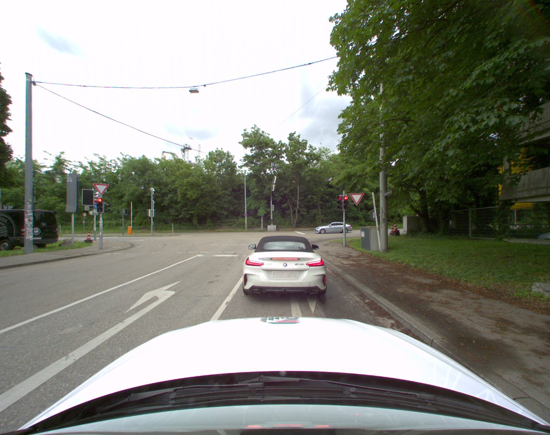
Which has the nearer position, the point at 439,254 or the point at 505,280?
the point at 505,280

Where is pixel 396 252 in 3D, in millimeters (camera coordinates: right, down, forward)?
(5377, 1530, 10395)

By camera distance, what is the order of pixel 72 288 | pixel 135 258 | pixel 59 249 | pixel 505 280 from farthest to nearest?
pixel 59 249, pixel 135 258, pixel 72 288, pixel 505 280

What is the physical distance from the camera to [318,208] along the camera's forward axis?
42059 mm

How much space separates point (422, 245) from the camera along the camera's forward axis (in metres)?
12.5

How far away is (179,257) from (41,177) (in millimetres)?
51652

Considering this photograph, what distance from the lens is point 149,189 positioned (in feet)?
125

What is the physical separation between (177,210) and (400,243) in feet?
124

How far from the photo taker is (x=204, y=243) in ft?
61.9

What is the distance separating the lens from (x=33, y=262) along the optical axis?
9.78m

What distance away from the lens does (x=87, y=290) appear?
565 centimetres

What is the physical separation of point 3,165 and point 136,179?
21825 millimetres

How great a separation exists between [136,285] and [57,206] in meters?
49.1

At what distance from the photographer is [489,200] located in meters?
18.9

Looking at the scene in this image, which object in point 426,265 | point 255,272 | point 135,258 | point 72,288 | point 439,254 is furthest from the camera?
point 135,258

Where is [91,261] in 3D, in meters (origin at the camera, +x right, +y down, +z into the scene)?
(-8.26, 1.95, 10.62)

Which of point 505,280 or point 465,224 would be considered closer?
point 505,280

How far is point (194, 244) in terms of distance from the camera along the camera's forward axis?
1804cm

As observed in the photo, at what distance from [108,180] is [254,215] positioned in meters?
28.3

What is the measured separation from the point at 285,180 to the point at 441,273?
113 ft

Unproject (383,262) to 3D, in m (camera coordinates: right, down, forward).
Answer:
(4.05, 1.68, 8.79)

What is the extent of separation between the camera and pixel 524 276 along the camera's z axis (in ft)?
17.2

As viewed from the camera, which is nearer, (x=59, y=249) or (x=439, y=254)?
(x=439, y=254)
